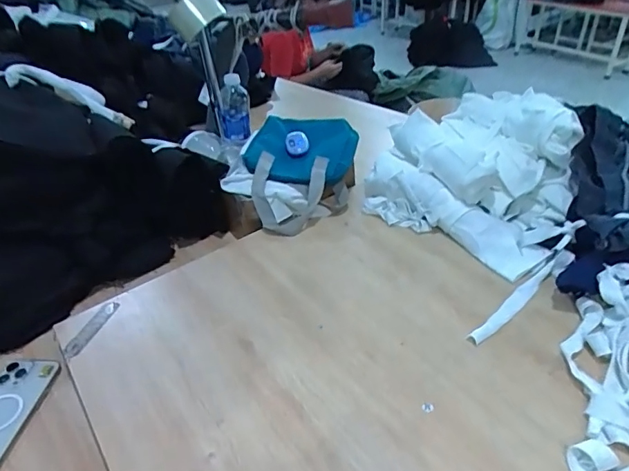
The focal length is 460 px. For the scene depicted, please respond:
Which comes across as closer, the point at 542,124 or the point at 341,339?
the point at 341,339

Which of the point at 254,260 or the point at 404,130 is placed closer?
the point at 254,260

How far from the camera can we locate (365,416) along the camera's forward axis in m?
0.50

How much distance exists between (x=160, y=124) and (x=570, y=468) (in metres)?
1.04

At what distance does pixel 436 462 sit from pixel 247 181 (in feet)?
1.73

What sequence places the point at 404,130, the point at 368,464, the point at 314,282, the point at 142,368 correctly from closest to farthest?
1. the point at 368,464
2. the point at 142,368
3. the point at 314,282
4. the point at 404,130

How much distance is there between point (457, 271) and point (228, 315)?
337 mm

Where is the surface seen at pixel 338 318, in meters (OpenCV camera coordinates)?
(0.032, 0.109, 0.613)

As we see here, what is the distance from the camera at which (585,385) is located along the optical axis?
502 millimetres

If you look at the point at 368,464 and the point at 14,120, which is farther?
the point at 14,120

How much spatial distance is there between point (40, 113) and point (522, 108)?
30.44 inches

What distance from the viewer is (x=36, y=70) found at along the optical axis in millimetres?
851

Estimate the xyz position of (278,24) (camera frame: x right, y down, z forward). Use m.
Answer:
(-0.069, -0.411, 0.899)

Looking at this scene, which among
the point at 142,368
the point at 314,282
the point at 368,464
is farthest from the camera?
the point at 314,282

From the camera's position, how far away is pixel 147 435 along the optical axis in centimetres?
49.0

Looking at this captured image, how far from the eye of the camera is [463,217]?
2.348ft

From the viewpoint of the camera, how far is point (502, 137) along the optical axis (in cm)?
75.5

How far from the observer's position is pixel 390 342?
57.5 centimetres

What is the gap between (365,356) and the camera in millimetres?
562

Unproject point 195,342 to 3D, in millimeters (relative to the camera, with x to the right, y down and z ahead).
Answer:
(-151, 135, 584)

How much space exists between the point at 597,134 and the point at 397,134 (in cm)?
31.6

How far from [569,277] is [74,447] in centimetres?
64.4

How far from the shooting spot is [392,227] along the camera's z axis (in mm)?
778
